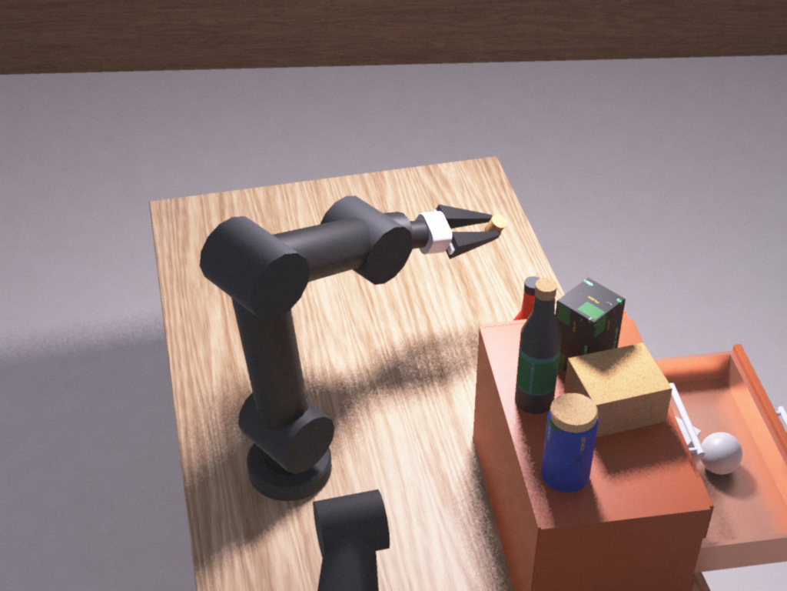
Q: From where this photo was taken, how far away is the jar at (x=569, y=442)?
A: 1.69 m
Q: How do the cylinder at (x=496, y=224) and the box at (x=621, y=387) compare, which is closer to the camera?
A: the box
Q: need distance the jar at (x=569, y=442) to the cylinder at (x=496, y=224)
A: 0.61 m
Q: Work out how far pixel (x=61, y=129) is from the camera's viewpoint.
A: 4.35 m
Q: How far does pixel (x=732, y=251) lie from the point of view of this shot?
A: 3.85 m
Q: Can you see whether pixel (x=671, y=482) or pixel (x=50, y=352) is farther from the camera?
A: pixel (x=50, y=352)
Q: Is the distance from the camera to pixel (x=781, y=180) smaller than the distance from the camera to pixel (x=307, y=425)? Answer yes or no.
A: no
